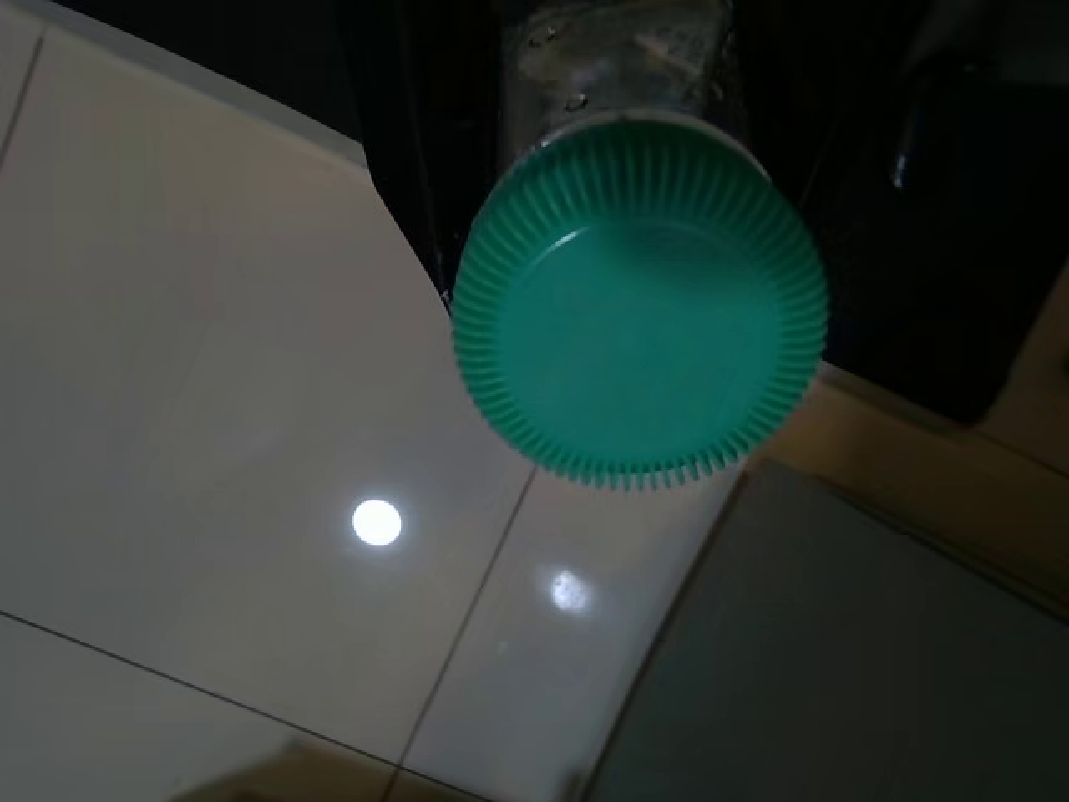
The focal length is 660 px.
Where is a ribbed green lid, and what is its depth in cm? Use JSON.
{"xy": [640, 301], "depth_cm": 6.3}
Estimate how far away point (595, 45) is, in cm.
7.3
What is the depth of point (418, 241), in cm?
7.5
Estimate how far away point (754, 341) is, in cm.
6.5
